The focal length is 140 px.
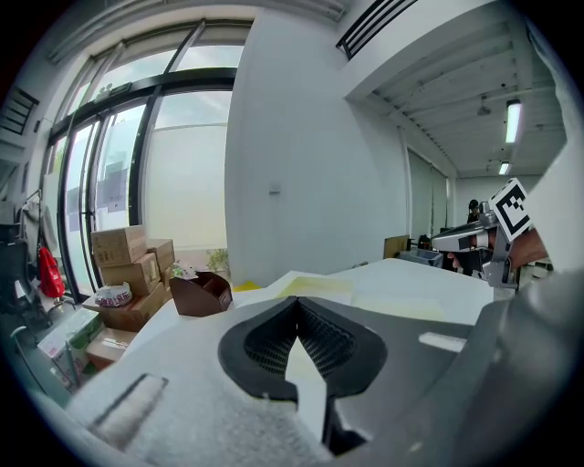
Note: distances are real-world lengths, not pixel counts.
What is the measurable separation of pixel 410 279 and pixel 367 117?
1847mm

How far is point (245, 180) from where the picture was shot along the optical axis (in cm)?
93.3

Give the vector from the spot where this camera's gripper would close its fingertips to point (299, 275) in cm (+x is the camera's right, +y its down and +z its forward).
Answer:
(0.9, 10.8, 36.7)

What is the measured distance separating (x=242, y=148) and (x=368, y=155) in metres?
1.301

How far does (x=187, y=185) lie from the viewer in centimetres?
104.6

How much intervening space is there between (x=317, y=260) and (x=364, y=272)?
0.609 meters

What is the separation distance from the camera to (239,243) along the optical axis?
3.111 ft

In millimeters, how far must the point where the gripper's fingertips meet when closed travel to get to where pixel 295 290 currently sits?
362

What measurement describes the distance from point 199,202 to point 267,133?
85.0 centimetres

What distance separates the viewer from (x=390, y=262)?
706 millimetres

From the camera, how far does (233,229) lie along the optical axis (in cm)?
92.3

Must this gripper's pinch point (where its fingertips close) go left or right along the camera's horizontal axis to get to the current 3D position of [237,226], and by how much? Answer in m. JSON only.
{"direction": "left", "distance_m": 0.413}

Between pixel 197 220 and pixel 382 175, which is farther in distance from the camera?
pixel 382 175

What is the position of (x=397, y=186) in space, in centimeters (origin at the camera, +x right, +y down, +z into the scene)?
(137.6, -59.5, 155.9)

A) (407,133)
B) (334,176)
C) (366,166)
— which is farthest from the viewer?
(407,133)

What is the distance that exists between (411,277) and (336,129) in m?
1.392

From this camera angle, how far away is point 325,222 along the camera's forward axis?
3.919ft

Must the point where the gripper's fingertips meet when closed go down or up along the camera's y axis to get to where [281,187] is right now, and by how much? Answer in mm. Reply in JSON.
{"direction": "up", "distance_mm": 388}

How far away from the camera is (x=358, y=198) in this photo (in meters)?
1.309

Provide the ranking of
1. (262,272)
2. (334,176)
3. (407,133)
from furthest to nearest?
(407,133)
(334,176)
(262,272)

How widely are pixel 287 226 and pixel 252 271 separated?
1.460 feet

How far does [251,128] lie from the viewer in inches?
35.25

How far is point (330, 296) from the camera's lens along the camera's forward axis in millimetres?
408

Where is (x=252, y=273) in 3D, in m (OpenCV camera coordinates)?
(-0.329, 0.329, 1.011)

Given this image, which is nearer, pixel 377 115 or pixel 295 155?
pixel 295 155

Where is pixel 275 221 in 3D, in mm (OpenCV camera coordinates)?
(-151, -73, 1039)
